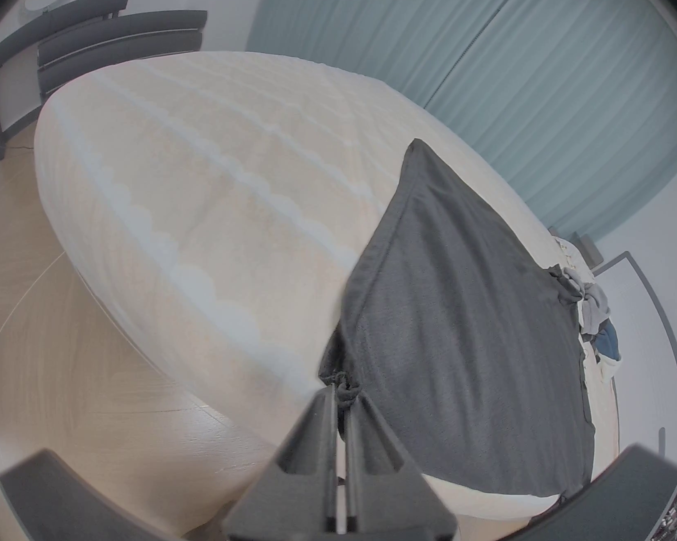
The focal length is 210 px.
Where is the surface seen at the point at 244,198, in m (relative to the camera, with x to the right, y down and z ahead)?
(-0.061, -0.047, 0.130)

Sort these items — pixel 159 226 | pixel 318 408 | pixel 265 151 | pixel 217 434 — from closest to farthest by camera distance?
1. pixel 318 408
2. pixel 159 226
3. pixel 265 151
4. pixel 217 434

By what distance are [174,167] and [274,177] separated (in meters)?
0.07

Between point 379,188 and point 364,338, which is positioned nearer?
point 364,338

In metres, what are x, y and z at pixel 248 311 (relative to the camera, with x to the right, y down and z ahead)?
(-0.044, 0.020, 0.098)

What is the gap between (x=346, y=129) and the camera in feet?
0.85

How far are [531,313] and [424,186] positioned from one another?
240 millimetres

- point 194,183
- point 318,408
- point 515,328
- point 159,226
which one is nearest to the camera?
point 318,408

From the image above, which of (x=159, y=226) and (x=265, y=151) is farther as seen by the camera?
(x=265, y=151)

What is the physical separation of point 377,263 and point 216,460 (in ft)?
1.70

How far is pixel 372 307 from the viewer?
13.4 centimetres

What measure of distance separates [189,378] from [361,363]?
10.4cm

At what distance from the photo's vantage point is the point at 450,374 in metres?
0.14

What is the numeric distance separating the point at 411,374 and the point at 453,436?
0.208ft

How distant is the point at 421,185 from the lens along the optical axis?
26.0 centimetres

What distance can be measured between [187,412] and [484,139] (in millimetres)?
1929

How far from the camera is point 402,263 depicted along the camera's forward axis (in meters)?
0.17

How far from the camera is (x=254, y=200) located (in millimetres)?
133

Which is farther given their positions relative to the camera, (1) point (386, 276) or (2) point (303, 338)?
(1) point (386, 276)

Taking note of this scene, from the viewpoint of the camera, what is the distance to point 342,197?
0.564 ft

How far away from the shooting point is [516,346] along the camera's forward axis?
0.617 feet

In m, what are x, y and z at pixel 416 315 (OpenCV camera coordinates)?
(0.057, 0.032, 0.147)

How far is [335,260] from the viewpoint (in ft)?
0.44
